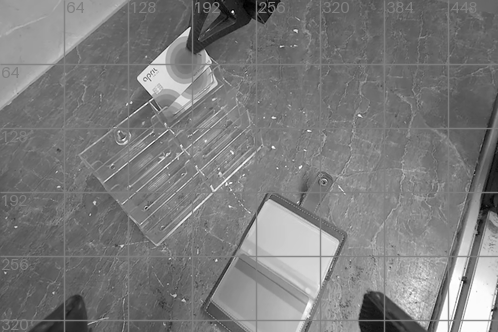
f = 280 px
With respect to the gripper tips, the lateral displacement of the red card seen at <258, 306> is 3.9 centimeters right.
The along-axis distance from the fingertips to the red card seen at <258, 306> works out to 13.8 centimeters.
